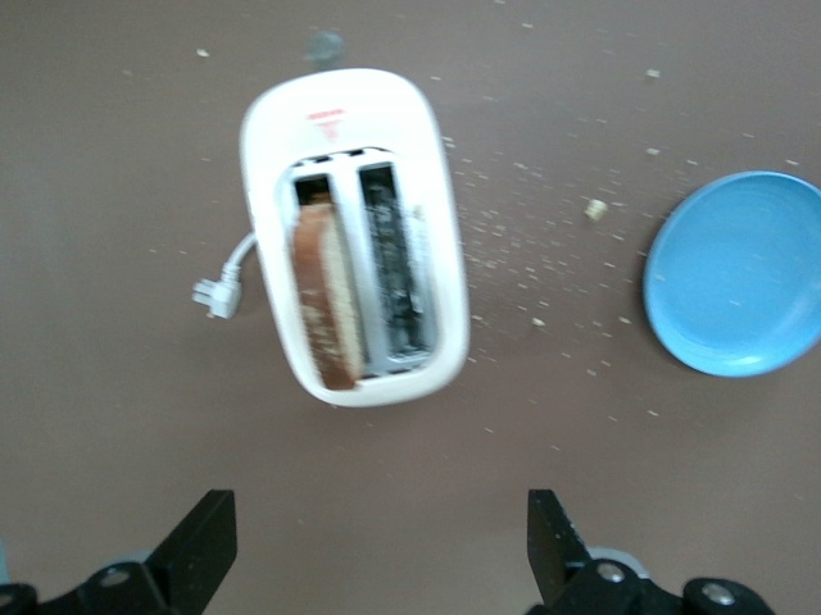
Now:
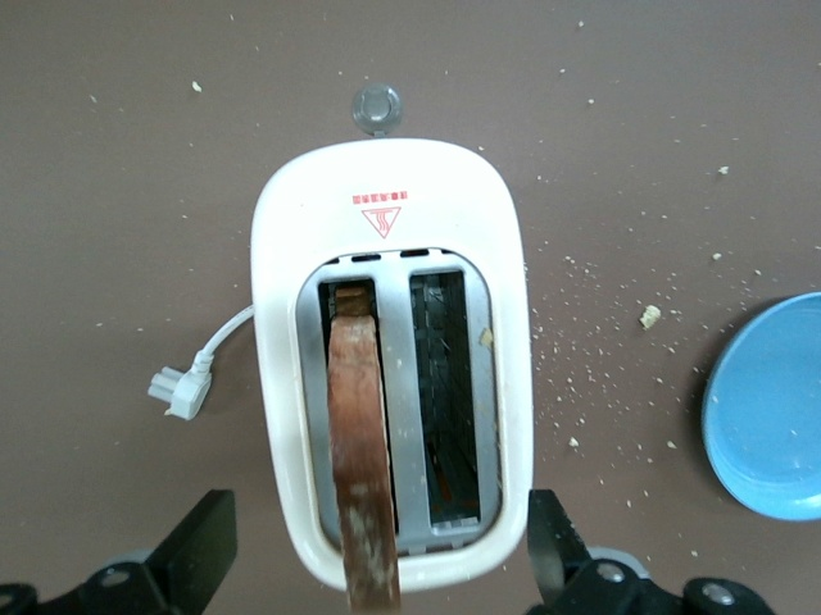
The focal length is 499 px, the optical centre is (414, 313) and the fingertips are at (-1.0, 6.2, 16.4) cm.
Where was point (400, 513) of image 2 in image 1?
[368, 347]
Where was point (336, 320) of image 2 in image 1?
[304, 205]
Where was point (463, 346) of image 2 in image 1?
[403, 222]
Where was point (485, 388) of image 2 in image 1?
[421, 250]
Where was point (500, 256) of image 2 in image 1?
[419, 149]
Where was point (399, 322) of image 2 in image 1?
[352, 205]
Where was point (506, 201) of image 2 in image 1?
[419, 107]
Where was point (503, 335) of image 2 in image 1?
[430, 208]
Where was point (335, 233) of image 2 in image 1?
[297, 142]
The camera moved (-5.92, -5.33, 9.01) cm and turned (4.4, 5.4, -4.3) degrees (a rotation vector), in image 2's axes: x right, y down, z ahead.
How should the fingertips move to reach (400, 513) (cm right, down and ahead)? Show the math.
Match in image 1: (368, 347)
Lens distortion: small
With the camera's turn undone = (368, 347) rotated by (-4.4, -5.4, 4.3) degrees = (316, 381)
Parallax in y = 381 - 513 = -132 px
Pixels from centre = 381 - 313 = 68 px
Depth = (focal length * move down - pixels from centre * move ahead) / parallax = (499 * (-5.33) - 68 * 9.01) / (-132) = (-2659.67 - 612.68) / (-132) = -3272.35 / (-132) = 24.8 cm
Right of the camera = (x - centre x) * depth / focal length = (400 - 414) * 24.8 / 499 = -0.7 cm
Down from the camera = (y - centre y) * depth / focal length = (513 - 313) * 24.8 / 499 = 9.9 cm
Offset = (right, down, depth) - fingertips = (-0.7, 9.9, 24.8) - (-1.0, 6.2, 16.4) = (0.3, 3.7, 8.4) cm
Between the fingers? no
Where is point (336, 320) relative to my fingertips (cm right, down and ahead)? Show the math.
Match in image 1: (304, 205)
Lens distortion: small
With the camera's turn undone = (304, 205) rotated by (-4.4, -5.4, 4.3) degrees = (263, 233)
Parallax in y = 233 - 320 = -87 px
Pixels from centre = 233 - 313 = -80 px
Depth = (focal length * move down - pixels from centre * move ahead) / parallax = (499 * (-5.33) - (-80) * 9.01) / (-87) = (-2659.67 - (-720.8)) / (-87) = -1938.87 / (-87) = 22.3 cm
Right of the camera = (x - centre x) * depth / focal length = (336 - 414) * 22.3 / 499 = -3.5 cm
Down from the camera = (y - centre y) * depth / focal length = (320 - 313) * 22.3 / 499 = 0.3 cm
Offset = (right, down, depth) - fingertips = (-3.5, 0.3, 22.3) - (-1.0, 6.2, 16.4) = (-2.5, -5.9, 5.9) cm
Between the fingers? no
